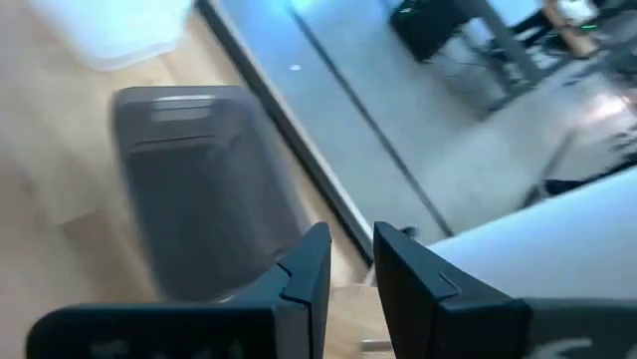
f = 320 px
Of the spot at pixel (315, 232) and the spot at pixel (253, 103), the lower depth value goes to the spot at pixel (315, 232).
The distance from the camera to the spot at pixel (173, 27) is 41.9 centimeters.
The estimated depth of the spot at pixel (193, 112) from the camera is 34.2 centimeters.
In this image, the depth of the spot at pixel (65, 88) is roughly 35.1 centimeters.
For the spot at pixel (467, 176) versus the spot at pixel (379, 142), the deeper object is the spot at pixel (467, 176).
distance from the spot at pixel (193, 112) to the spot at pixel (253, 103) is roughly 6.4 centimeters
